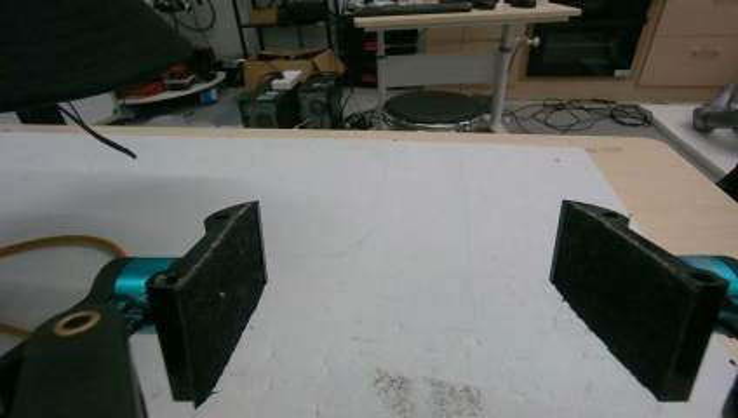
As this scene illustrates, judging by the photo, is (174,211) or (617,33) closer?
(174,211)

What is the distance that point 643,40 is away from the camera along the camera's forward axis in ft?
7.343

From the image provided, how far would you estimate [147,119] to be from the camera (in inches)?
97.57

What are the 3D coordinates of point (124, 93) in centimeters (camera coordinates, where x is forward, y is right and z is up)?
(245.7, -159.7, 75.5)

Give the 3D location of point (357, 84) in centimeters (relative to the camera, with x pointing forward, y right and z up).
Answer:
(277.7, -8.0, 91.1)

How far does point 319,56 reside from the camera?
8.318 ft

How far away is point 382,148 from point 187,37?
340.5 cm

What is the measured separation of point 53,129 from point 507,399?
686mm

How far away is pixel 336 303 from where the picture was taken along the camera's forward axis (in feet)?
0.755

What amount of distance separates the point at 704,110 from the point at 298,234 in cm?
237.1

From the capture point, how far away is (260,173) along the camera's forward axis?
384mm

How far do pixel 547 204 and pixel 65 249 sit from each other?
38.3cm

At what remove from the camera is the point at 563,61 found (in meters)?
2.415

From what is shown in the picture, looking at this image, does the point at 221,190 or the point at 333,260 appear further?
the point at 221,190

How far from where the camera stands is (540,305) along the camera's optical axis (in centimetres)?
21.9

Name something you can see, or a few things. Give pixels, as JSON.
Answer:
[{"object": "tan ring", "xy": [54, 244]}]

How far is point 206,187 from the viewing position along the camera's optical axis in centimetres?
36.7

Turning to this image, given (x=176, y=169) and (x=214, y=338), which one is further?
(x=176, y=169)
